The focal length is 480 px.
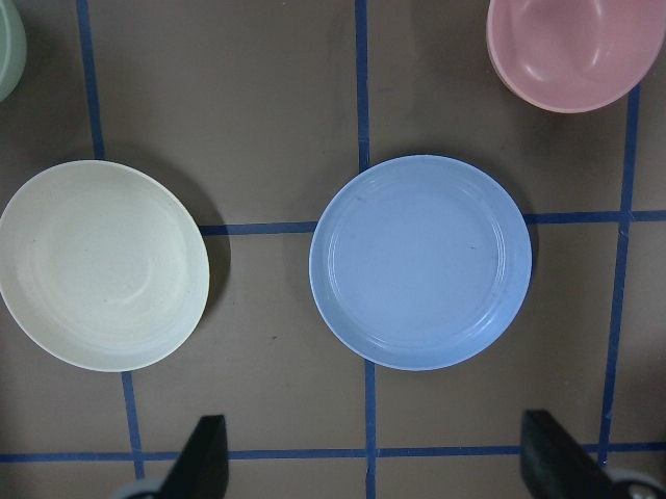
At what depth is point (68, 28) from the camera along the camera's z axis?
0.429m

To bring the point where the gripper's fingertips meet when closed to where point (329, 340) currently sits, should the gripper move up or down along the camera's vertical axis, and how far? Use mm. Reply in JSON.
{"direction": "down", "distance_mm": 33}

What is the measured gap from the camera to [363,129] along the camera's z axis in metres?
0.441

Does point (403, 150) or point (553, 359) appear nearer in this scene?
point (403, 150)

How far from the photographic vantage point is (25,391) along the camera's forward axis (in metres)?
0.499

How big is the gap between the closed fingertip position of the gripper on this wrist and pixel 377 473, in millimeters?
391

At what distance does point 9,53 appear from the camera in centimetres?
40.0

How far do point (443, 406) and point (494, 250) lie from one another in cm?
16.8

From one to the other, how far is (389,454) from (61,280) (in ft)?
1.220

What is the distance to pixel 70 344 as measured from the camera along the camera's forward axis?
1.547ft

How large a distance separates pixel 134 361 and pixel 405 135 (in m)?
0.336

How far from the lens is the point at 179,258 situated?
0.461 m

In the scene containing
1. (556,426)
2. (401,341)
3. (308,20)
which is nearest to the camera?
(556,426)

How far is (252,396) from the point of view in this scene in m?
0.493

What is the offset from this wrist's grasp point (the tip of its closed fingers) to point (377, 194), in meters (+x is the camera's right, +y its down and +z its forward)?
(0.027, -0.108, 0.283)

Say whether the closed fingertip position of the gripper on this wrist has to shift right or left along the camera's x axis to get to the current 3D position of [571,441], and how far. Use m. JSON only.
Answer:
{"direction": "right", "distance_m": 0.050}

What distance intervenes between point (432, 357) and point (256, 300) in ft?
0.587

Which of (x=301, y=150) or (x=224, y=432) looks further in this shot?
(x=301, y=150)

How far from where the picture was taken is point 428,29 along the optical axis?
42.4 cm

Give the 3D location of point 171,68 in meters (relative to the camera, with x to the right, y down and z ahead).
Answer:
(-0.147, -0.163, 0.435)

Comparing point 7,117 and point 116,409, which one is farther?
point 116,409

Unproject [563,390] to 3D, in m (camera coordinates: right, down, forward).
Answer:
(0.229, 0.141, 0.485)

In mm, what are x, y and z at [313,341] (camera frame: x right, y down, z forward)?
(-21, 91, 481)

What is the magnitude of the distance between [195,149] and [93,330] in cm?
20.6

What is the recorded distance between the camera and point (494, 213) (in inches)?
17.50

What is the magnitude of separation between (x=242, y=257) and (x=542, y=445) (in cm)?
36.7

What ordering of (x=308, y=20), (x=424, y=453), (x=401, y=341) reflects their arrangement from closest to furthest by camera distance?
1. (x=308, y=20)
2. (x=401, y=341)
3. (x=424, y=453)
